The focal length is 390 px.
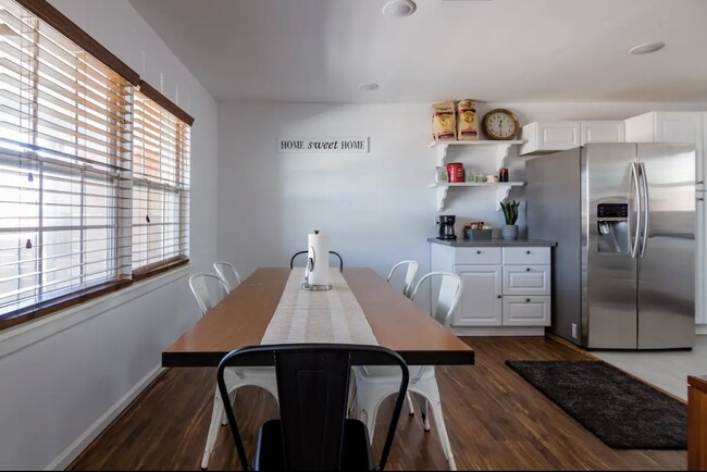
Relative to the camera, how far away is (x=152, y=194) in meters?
2.81

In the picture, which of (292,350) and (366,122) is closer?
(292,350)

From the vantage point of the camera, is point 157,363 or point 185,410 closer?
point 185,410

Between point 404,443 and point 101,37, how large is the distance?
2425mm

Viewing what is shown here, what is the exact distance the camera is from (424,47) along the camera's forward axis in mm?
2883

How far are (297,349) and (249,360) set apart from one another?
20cm

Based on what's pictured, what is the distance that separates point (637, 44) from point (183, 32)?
10.6 ft

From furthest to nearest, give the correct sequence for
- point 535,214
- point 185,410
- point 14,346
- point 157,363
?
point 535,214
point 157,363
point 185,410
point 14,346

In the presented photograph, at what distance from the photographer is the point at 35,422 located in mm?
1561

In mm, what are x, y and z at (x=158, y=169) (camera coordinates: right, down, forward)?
(-1419, -486, 2848)

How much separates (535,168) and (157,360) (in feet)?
12.5

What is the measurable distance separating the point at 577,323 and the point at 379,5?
2993 mm

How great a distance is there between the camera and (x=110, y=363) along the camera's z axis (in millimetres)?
2123

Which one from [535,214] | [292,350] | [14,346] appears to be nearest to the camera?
[292,350]

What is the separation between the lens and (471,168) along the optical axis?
428cm

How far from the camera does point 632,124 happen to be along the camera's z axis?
12.8 feet

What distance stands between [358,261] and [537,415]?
243 cm

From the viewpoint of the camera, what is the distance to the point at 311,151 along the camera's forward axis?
4273 millimetres

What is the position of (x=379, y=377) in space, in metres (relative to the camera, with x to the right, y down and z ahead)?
(0.10, 0.58, 1.60)

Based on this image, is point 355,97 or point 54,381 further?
point 355,97

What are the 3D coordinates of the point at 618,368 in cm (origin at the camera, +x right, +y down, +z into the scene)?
(202, 101, 298)

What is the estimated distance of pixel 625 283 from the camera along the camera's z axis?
3.29 metres

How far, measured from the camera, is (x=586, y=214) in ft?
10.8
